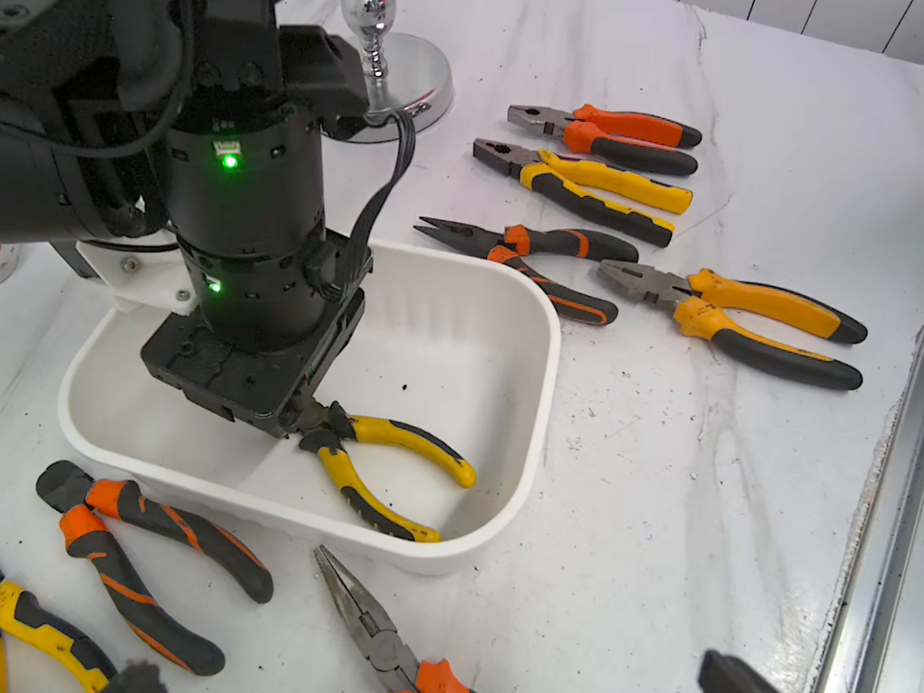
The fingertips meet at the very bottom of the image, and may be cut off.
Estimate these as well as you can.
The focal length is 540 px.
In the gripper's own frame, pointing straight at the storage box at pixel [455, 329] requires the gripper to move down.
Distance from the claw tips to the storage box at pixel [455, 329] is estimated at 26.0 centimetres.
